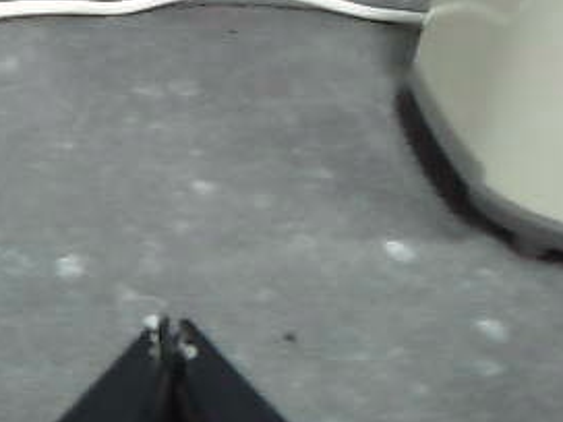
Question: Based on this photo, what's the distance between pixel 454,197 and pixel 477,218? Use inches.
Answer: 0.6

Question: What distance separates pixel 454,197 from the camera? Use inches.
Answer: 15.9

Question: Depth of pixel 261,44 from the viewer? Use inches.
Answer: 19.6

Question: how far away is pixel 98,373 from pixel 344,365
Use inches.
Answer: 3.1

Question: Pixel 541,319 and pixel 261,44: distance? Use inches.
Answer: 8.7

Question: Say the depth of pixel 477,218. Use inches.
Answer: 15.5

